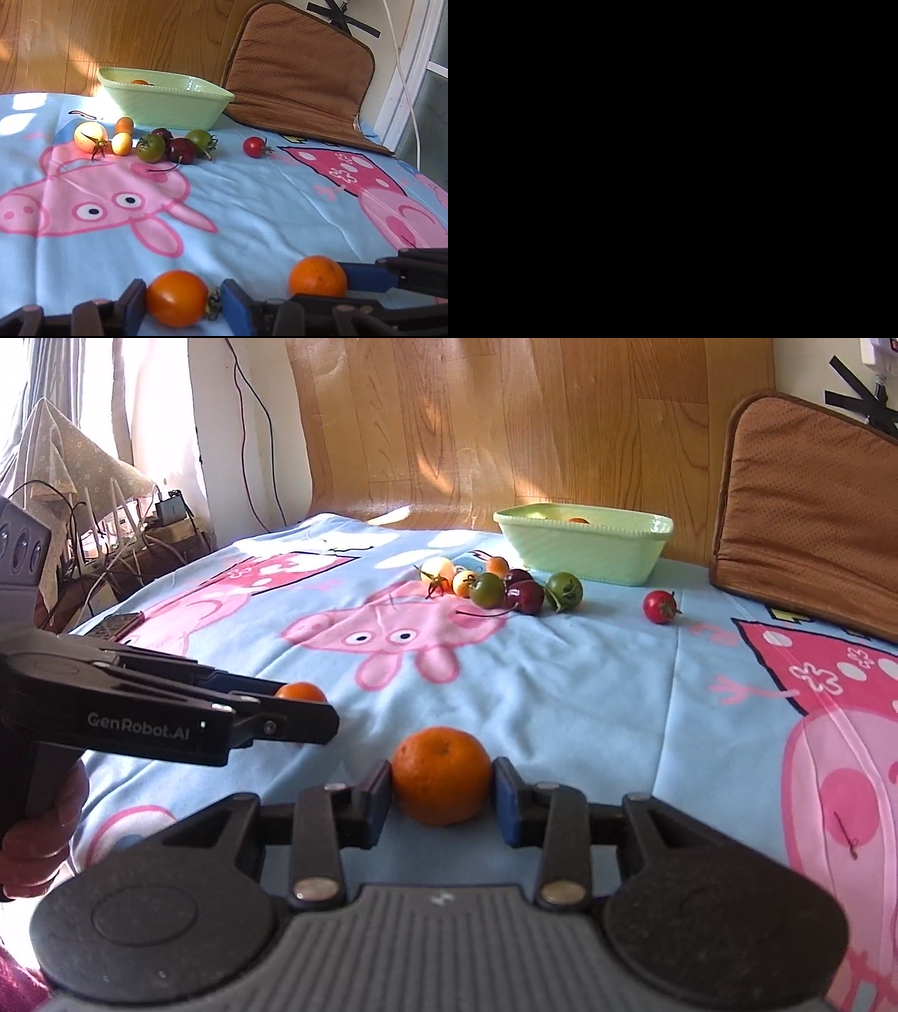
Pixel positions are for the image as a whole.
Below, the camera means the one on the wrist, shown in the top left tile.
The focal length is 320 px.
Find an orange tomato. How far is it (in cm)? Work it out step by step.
Position in the image: (176, 297)
Edge pixels: (178, 269), (178, 328)
Size in the image = 328 − 269 = 59 px
Actual size ≈ 2.9 cm
Distance = focal length × actual size ÷ size in the image = 320 × 2.9 ÷ 59 = 15.7 cm
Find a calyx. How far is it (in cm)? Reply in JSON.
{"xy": [214, 304], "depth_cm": 15.9}
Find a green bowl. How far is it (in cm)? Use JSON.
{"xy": [167, 98], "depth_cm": 36.0}
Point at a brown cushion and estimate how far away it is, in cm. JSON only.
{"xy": [300, 64], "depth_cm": 56.6}
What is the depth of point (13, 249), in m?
0.169
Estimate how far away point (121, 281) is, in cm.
17.2
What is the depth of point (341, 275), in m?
0.174
